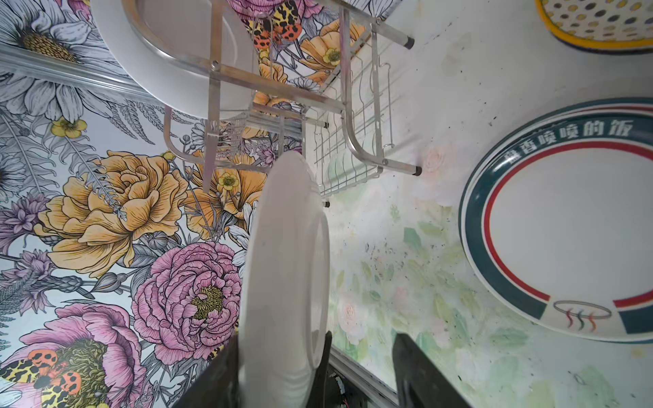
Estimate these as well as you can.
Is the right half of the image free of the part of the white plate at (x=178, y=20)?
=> Yes.
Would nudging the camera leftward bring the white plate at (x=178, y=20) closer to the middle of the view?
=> Yes.
